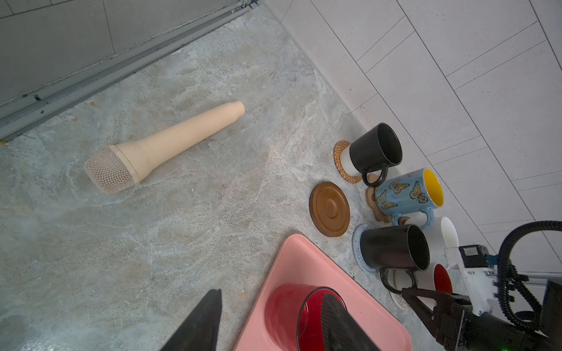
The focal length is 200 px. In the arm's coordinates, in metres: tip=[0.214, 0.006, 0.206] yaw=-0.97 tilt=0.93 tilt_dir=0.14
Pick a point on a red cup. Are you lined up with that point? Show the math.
Red cup: at (293, 306)
Where the gripper would land if lowered vertically: (190, 275)
Gap right in the image ~ 0.116 m
Gap up in the image ~ -0.034 m
Image right, in the arm's axes = (cos(yaw), sin(yaw)) = (cos(-0.97), sin(-0.97)) = (0.565, -0.825)
Image up, in the arm's axes = (-sin(yaw), cos(yaw)) = (0.825, 0.565)
Move = gap right * image right + gap up * image up = 0.116 * (0.565, -0.825) + (-0.034) * (0.825, 0.565) = (0.037, -0.115) m
New position = tip + move = (0.214, 0.006) + (0.037, -0.115) = (0.251, -0.109) m
Distance to move = sqrt(0.037**2 + (-0.115)**2) = 0.121 m
Lined up (within 0.02 m)? 0.121 >= 0.02, so no
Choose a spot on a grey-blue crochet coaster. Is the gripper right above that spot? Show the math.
Grey-blue crochet coaster: at (356, 239)
Where the gripper would land if lowered vertically: (190, 275)
Gap right in the image ~ 0.336 m
Gap up in the image ~ 0.056 m
Image right, in the arm's axes = (cos(yaw), sin(yaw)) = (cos(-0.97), sin(-0.97)) = (0.565, -0.825)
Image up, in the arm's axes = (-sin(yaw), cos(yaw)) = (0.825, 0.565)
Move = gap right * image right + gap up * image up = 0.336 * (0.565, -0.825) + 0.056 * (0.825, 0.565) = (0.236, -0.246) m
New position = tip + move = (0.214, 0.006) + (0.236, -0.246) = (0.450, -0.240) m
Distance to move = sqrt(0.236**2 + (-0.246)**2) = 0.341 m
Lined up (within 0.02 m)? 0.341 >= 0.02, so no
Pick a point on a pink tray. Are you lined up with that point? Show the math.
Pink tray: at (301, 265)
Where the gripper would land if lowered vertically: (190, 275)
Gap right in the image ~ 0.185 m
Gap up in the image ~ 0.009 m
Image right, in the arm's axes = (cos(yaw), sin(yaw)) = (cos(-0.97), sin(-0.97)) = (0.565, -0.825)
Image up, in the arm's axes = (-sin(yaw), cos(yaw)) = (0.825, 0.565)
Move = gap right * image right + gap up * image up = 0.185 * (0.565, -0.825) + 0.009 * (0.825, 0.565) = (0.112, -0.148) m
New position = tip + move = (0.214, 0.006) + (0.112, -0.148) = (0.326, -0.142) m
Distance to move = sqrt(0.112**2 + (-0.148)**2) = 0.186 m
Lined up (within 0.02 m)? 0.186 >= 0.02, so no
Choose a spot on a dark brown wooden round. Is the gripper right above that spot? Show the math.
Dark brown wooden round: at (328, 206)
Where the gripper would land if lowered vertically: (190, 275)
Gap right in the image ~ 0.263 m
Gap up in the image ~ 0.117 m
Image right, in the arm's axes = (cos(yaw), sin(yaw)) = (cos(-0.97), sin(-0.97)) = (0.565, -0.825)
Image up, in the arm's axes = (-sin(yaw), cos(yaw)) = (0.825, 0.565)
Move = gap right * image right + gap up * image up = 0.263 * (0.565, -0.825) + 0.117 * (0.825, 0.565) = (0.245, -0.151) m
New position = tip + move = (0.214, 0.006) + (0.245, -0.151) = (0.459, -0.145) m
Distance to move = sqrt(0.245**2 + (-0.151)**2) = 0.288 m
Lined up (within 0.02 m)? 0.288 >= 0.02, so no
